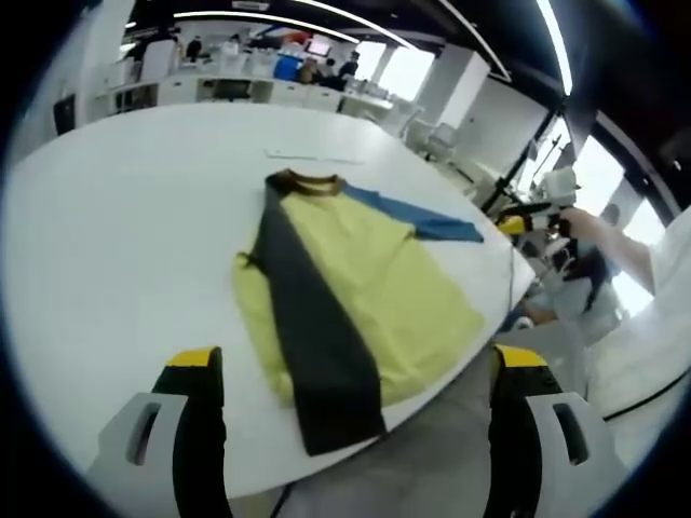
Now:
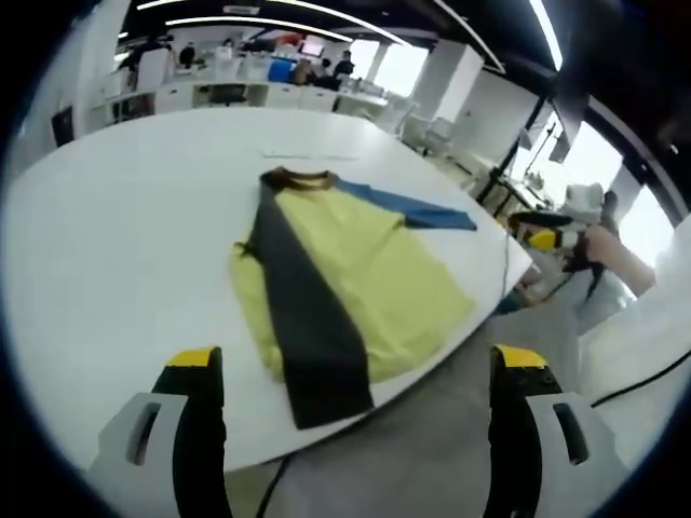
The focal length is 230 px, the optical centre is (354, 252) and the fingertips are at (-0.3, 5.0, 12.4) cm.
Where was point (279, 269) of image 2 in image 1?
[285, 280]
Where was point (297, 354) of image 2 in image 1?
[307, 379]
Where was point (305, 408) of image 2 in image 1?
[316, 434]
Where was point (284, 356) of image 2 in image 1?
[294, 383]
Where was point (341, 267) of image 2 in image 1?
[351, 280]
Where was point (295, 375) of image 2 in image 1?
[305, 401]
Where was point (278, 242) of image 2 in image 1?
[284, 249]
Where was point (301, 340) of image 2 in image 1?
[311, 363]
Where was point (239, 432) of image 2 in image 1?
[246, 458]
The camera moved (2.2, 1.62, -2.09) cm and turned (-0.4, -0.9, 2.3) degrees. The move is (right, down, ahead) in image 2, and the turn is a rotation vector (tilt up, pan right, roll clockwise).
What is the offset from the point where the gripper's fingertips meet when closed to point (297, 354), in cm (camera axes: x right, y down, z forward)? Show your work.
Same point in image 1: (307, 379)
Lens distortion: too large to triangulate
Depth by eye ≈ 20.8 cm
Right of the camera ≈ -5.7 cm
Down from the camera ≈ 10.1 cm
From the fingertips = (right, down, depth) − fingertips = (-5.7, 10.1, 20.8) − (-0.3, 5.0, 12.4) = (-5.4, 5.1, 8.4) cm
Between the fingers? no
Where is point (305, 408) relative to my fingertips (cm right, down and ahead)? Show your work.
Same point in image 1: (316, 434)
Lens distortion: too large to triangulate
Depth by eye ≈ 18.6 cm
Right of the camera ≈ -4.9 cm
Down from the camera ≈ 15.4 cm
From the fingertips = (right, down, depth) − fingertips = (-4.9, 15.4, 18.6) − (-0.3, 5.0, 12.4) = (-4.6, 10.4, 6.2) cm
Between the fingers? no
